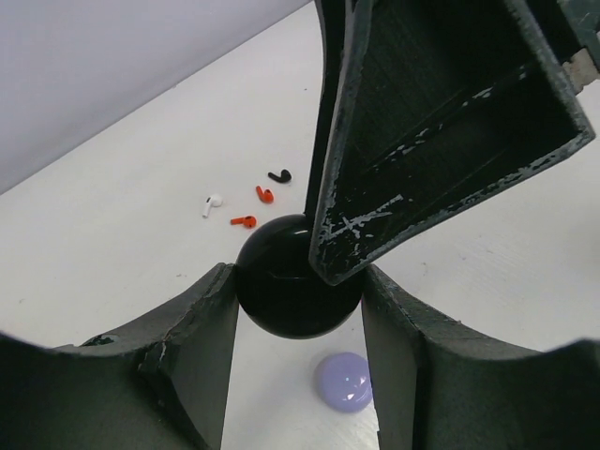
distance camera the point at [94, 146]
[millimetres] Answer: 534 mm
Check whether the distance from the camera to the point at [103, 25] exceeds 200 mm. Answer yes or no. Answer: yes
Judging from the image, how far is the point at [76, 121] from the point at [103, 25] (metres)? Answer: 0.141 m
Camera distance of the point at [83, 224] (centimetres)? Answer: 45.3 cm
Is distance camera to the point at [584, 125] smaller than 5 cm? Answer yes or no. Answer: no
